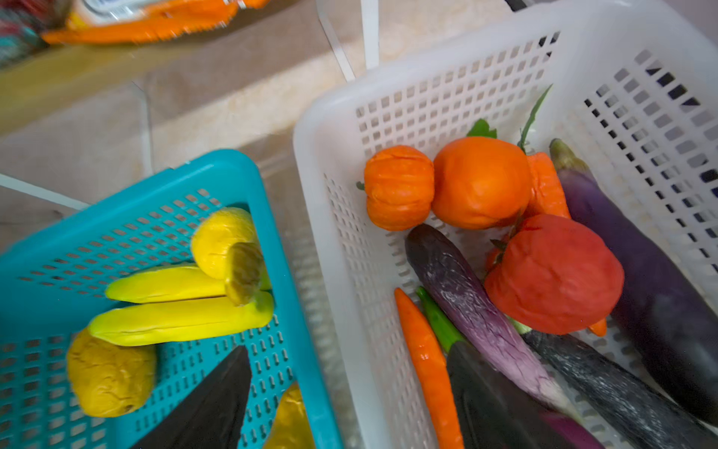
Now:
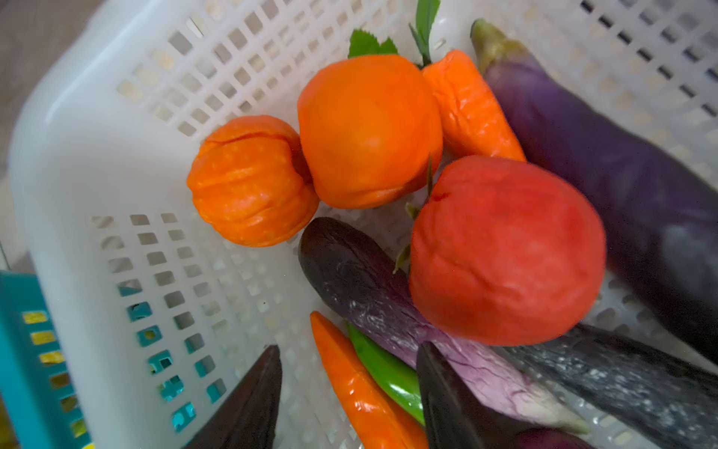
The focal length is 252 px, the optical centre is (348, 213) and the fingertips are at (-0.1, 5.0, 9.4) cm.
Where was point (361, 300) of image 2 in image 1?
[452, 281]
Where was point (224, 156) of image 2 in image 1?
[401, 165]
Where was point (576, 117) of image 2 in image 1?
[613, 217]
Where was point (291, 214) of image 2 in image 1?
[420, 213]
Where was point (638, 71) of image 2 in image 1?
[655, 203]
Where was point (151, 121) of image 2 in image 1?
[355, 130]
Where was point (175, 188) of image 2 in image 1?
[343, 171]
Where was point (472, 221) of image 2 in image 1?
[555, 244]
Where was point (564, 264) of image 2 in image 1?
[602, 279]
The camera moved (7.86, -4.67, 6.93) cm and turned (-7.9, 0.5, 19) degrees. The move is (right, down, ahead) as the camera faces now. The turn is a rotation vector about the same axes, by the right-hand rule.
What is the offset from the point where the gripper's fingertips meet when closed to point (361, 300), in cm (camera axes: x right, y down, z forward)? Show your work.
Match in image 1: (452, 281)
Lens distortion: small
With the camera's turn undone = (452, 281) rotated by (7.9, -0.5, -19) degrees = (458, 209)
Shift in x = 458 - 361 = 97 px
Pixels from centre = 458 - 348 = 110 px
Depth = (focal length * move right - pixels from centre * move ahead) / shift = (252 * 7.86 - 110 * 6.93) / 97 = (1980.72 - 762.3) / 97 = 1218.42 / 97 = 12.6 cm
Right of the camera: about 0.7 cm
Down from the camera: about 4.1 cm
Offset = (right, down, depth) - fingertips = (0.7, 4.1, 12.6) - (-0.1, 5.0, 9.4) = (0.8, -0.9, 3.2) cm
Would the fingertips close on that exact spot? no
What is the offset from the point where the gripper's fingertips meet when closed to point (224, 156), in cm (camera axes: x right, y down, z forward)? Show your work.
Match in image 1: (401, 165)
Lens distortion: small
With the camera's turn undone = (401, 165) rotated by (7.9, -0.5, -19) degrees = (376, 113)
Shift in x = 376 - 224 = 152 px
Pixels from centre = 376 - 348 = 28 px
Depth = (focal length * move right - pixels from centre * move ahead) / shift = (252 * 7.86 - 28 * 6.93) / 152 = (1980.72 - 194.04) / 152 = 1786.68 / 152 = 11.8 cm
Right of the camera: about -5.8 cm
Down from the camera: about -2.5 cm
Offset = (right, down, depth) - fingertips = (-5.8, -2.5, 11.8) - (-0.1, 5.0, 9.4) = (-5.7, -7.5, 2.4) cm
Would the fingertips close on that exact spot? no
